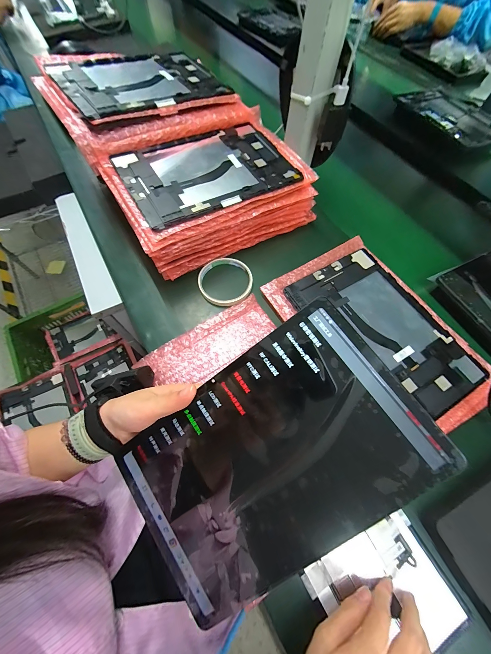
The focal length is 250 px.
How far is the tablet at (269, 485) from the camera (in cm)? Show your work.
Endpoints: (155, 542), (404, 387)
True size ≈ 25.0 cm
Size in pixels = √((404 - 155)² + (542 - 387)²) = 293 px
Depth = focal length · true size / size in pixels = 250 · 25.0 / 293 = 21.3 cm
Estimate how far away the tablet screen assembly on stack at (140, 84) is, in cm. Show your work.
Endpoints: (44, 65), (236, 96)
True size ≈ 31.6 cm
Size in pixels = √((236 - 44)² + (96 - 65)²) = 194 px
Depth = focal length · true size / size in pixels = 250 · 31.6 / 194 = 40.7 cm
